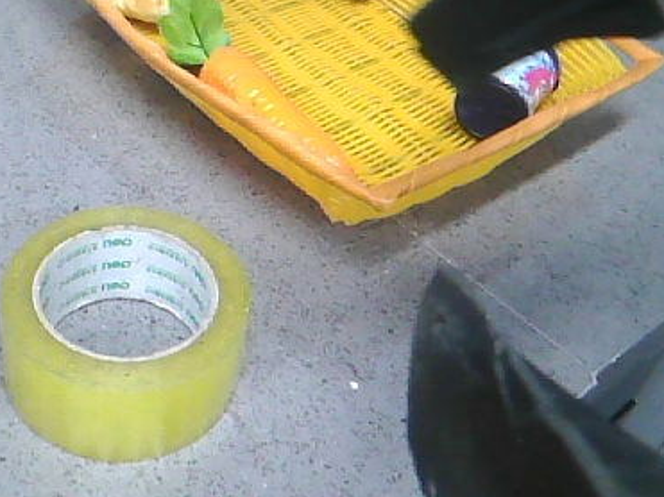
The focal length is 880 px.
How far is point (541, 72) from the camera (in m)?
0.566
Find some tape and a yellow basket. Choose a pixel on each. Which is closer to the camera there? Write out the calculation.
Tape: at (108, 408), depth: about 35.3 cm
Yellow basket: at (342, 56), depth: about 64.4 cm
Compare the depths: 35.3 < 64.4
Answer: tape
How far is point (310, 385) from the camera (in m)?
0.417
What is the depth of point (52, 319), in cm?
42.5
